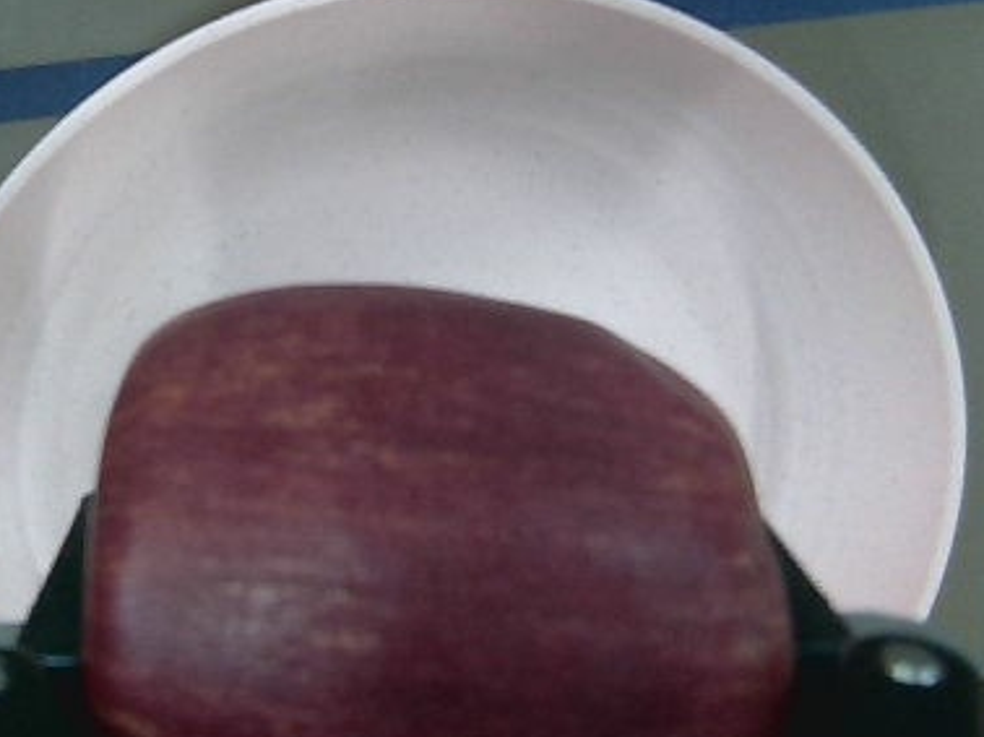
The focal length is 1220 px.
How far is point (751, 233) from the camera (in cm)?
23.2
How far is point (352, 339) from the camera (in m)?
0.124
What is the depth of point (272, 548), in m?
0.109
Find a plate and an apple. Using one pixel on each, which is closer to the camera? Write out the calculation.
Plate: pixel (508, 123), depth: about 22.7 cm
Apple: pixel (433, 566), depth: about 10.8 cm
Comparison: 10.8 < 22.7
Answer: apple
